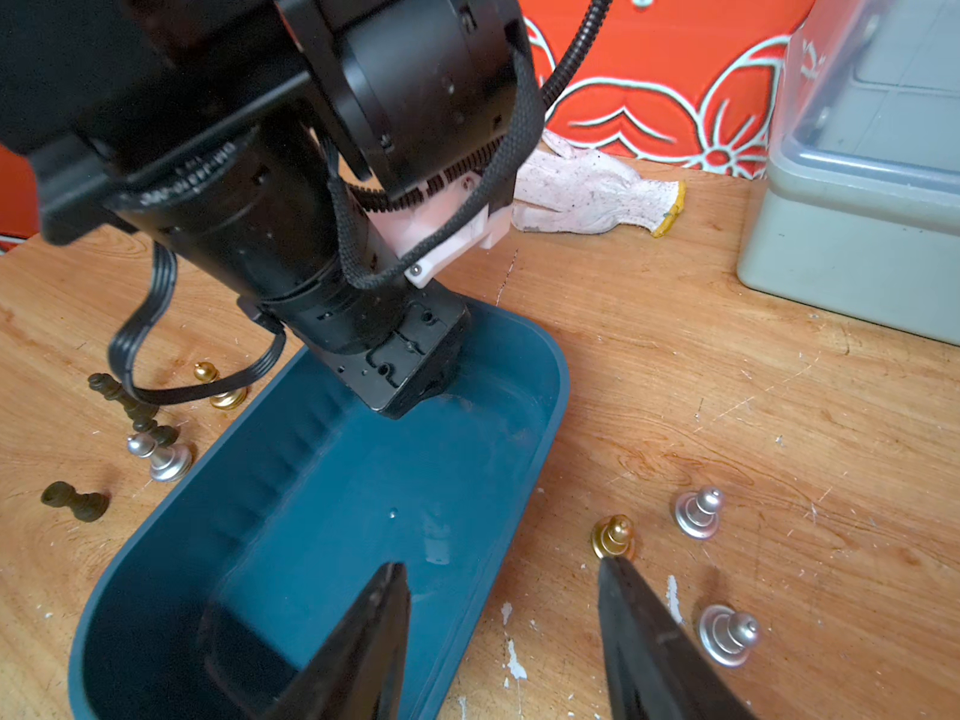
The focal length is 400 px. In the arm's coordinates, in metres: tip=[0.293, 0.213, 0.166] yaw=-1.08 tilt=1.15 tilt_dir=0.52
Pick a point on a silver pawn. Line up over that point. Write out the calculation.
Silver pawn: pixel (697, 506)
Spot straight below the gripper: (523, 651)
Offset right in the picture ≈ 0.097 m
Offset up in the picture ≈ 0.059 m
Picture right, in the arm's axes = (cos(yaw), sin(yaw)) = (cos(-1.08), sin(-1.08)) = (0.471, -0.882)
Picture up, in the arm's axes = (-sin(yaw), cos(yaw)) = (0.882, 0.471)
Move = offset right * picture right + offset up * picture up = 0.097 * (0.471, -0.882) + 0.059 * (0.882, 0.471) = (0.098, -0.058) m
New position = tip + move = (0.293, 0.213) + (0.098, -0.058) = (0.391, 0.155) m
Length of the move = sqrt(0.098^2 + (-0.058)^2) = 0.114 m
Lined up before the move (within 0.02 m)? 0.114 >= 0.02, so no
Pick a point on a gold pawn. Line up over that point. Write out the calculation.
Gold pawn: pixel (613, 533)
Spot straight below the gripper: (523, 651)
Offset right in the picture ≈ 0.048 m
Offset up in the picture ≈ 0.043 m
Picture right, in the arm's axes = (cos(yaw), sin(yaw)) = (cos(-1.08), sin(-1.08)) = (0.471, -0.882)
Picture up, in the arm's axes = (-sin(yaw), cos(yaw)) = (0.882, 0.471)
Move = offset right * picture right + offset up * picture up = 0.048 * (0.471, -0.882) + 0.043 * (0.882, 0.471) = (0.061, -0.022) m
New position = tip + move = (0.293, 0.213) + (0.061, -0.022) = (0.354, 0.191) m
Length of the move = sqrt(0.061^2 + (-0.022)^2) = 0.065 m
Lined up before the move (within 0.02 m)? 0.065 >= 0.02, so no
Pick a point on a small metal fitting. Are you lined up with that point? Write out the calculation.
Small metal fitting: pixel (729, 631)
Spot straight below the gripper: (523, 651)
Offset right in the picture ≈ 0.097 m
Offset up in the picture ≈ 0.005 m
Picture right, in the arm's axes = (cos(yaw), sin(yaw)) = (cos(-1.08), sin(-1.08)) = (0.471, -0.882)
Picture up, in the arm's axes = (-sin(yaw), cos(yaw)) = (0.882, 0.471)
Move = offset right * picture right + offset up * picture up = 0.097 * (0.471, -0.882) + 0.005 * (0.882, 0.471) = (0.050, -0.083) m
New position = tip + move = (0.293, 0.213) + (0.050, -0.083) = (0.343, 0.130) m
Length of the move = sqrt(0.050^2 + (-0.083)^2) = 0.097 m
Lined up (within 0.02 m)? 0.097 >= 0.02, so no
